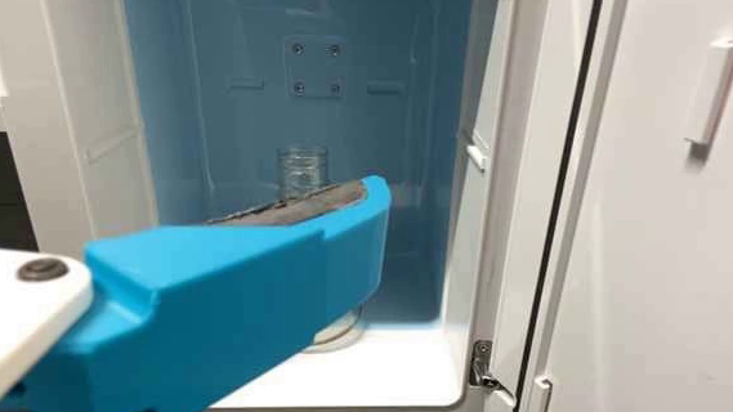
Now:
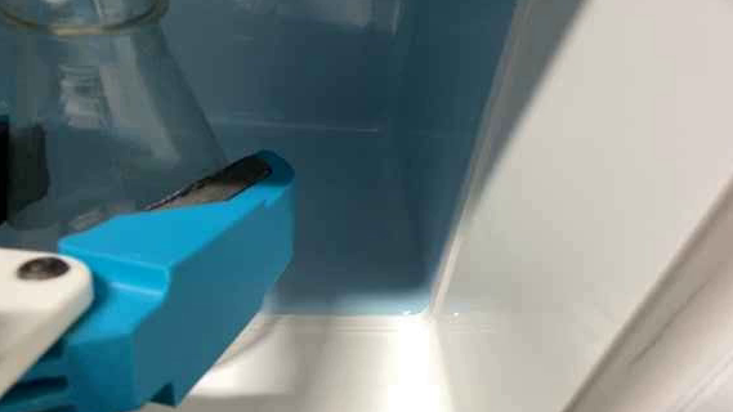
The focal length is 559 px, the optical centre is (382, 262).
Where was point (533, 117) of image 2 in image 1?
[462, 219]
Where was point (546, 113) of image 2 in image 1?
[464, 216]
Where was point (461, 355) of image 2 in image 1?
[453, 331]
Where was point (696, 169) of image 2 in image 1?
[483, 217]
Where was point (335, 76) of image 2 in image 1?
[391, 226]
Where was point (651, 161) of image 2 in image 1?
[479, 219]
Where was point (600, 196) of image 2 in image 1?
[474, 234]
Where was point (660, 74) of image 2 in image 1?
[478, 196]
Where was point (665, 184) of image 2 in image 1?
[481, 223]
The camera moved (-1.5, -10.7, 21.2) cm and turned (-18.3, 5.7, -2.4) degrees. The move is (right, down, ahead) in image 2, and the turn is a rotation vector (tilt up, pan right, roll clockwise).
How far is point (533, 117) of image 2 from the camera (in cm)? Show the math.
Match in image 1: (462, 219)
Lens distortion: small
Corrected for the turn = (462, 219) rotated by (18.3, -5.7, 2.4) degrees = (415, 32)
Shift in x = 415 - 533 = -118 px
Pixels from centre = 415 - 382 = 33 px
Depth = (focal length * move right - pixels from centre * move ahead) / shift = (559 * (-1.5) - 33 * 21.2) / (-118) = (-838.5 - 699.6) / (-118) = -1538.1 / (-118) = 13.0 cm
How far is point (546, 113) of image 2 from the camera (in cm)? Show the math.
Match in image 1: (464, 216)
Lens distortion: small
Corrected for the turn = (464, 216) rotated by (18.3, -5.7, 2.4) degrees = (418, 29)
Shift in x = 418 - 546 = -128 px
Pixels from centre = 418 - 382 = 36 px
Depth = (focal length * move right - pixels from centre * move ahead) / shift = (559 * (-1.5) - 36 * 21.2) / (-128) = (-838.5 - 763.2) / (-128) = -1601.7 / (-128) = 12.5 cm
